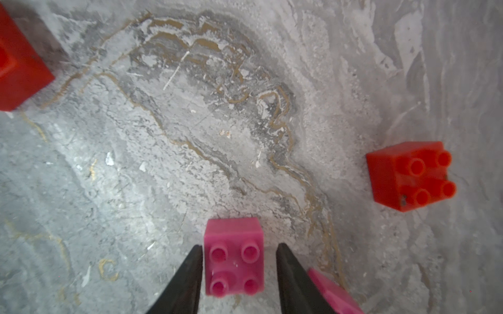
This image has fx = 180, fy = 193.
### Lateral offset, tool tip to the pink lego brick at (x=233, y=237) in cm? Return JSON. Use signs: + is left.
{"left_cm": 0.5}

